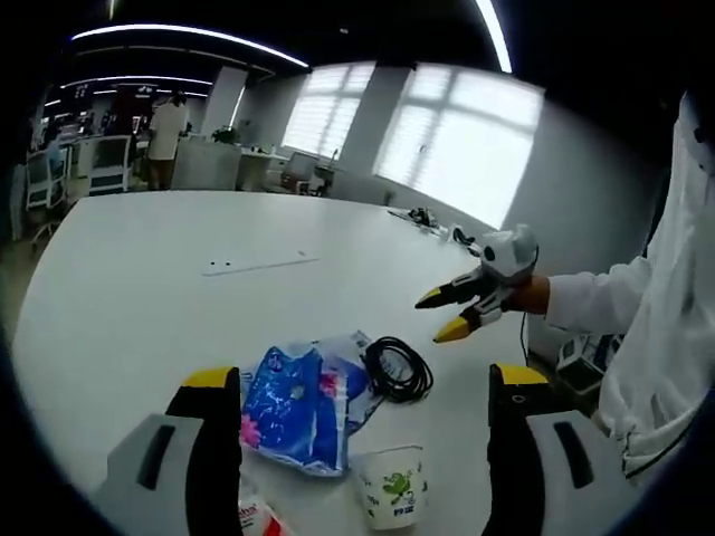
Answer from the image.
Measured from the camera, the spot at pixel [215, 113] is 3.723 meters away.
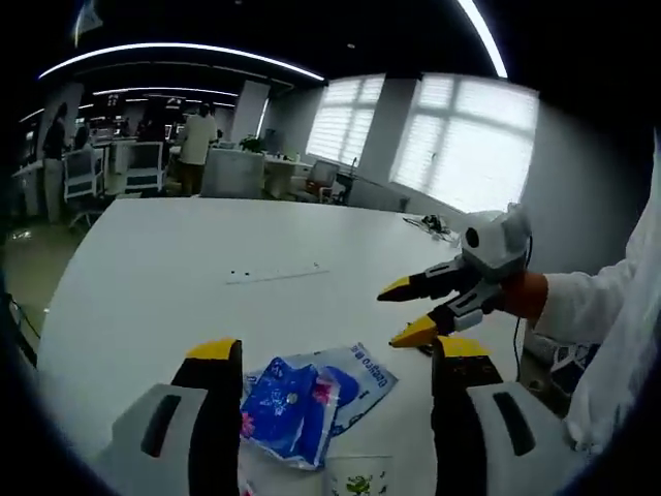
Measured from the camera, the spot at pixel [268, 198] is 3.845 meters away.
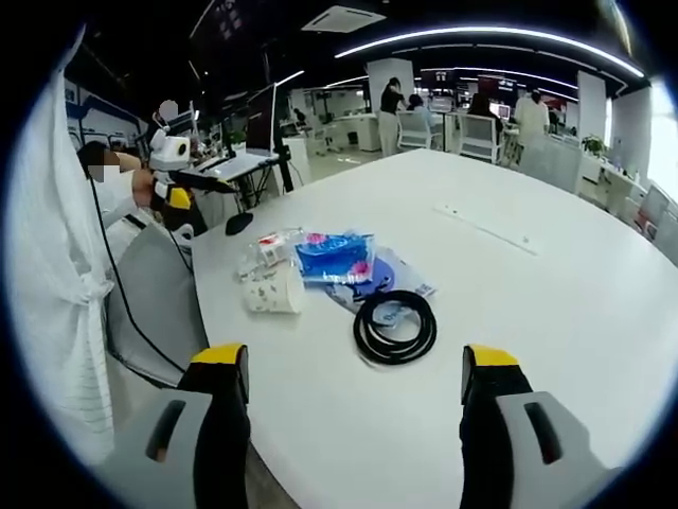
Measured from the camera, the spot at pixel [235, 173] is 0.579 meters away.
